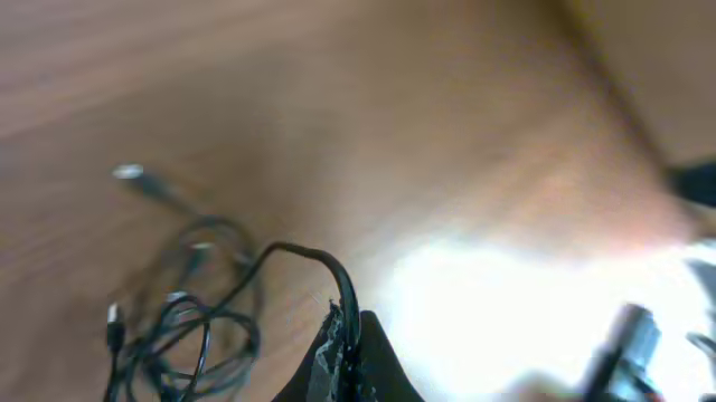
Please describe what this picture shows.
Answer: The picture shows dark, thin cables with small connectors coiled on a brown surface, with a dark gripper at the bottom edge and a bright glare towards the lower right.
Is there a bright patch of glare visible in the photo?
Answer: Yes, there is.
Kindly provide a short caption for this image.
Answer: Tangled dark cables rest on a brown surface beside a bright reflection.
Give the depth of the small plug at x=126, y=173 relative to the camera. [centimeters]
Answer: Around 30.8 cm.
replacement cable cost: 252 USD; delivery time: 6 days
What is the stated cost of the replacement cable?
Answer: The stated cost of the replacement cable is 252 USD.
